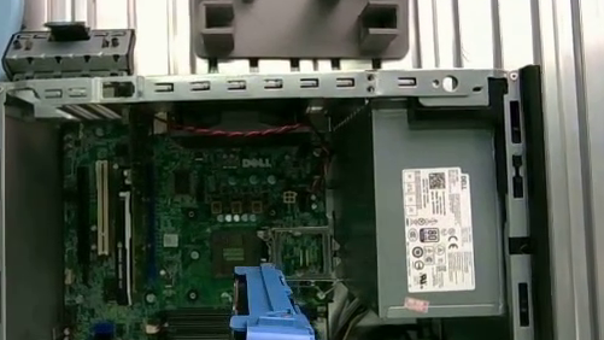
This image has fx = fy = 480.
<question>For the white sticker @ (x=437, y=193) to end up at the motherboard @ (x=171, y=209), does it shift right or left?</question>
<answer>Left.</answer>
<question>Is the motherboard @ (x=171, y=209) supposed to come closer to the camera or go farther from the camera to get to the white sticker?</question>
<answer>Closer.</answer>
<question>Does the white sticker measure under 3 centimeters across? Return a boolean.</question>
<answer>False</answer>
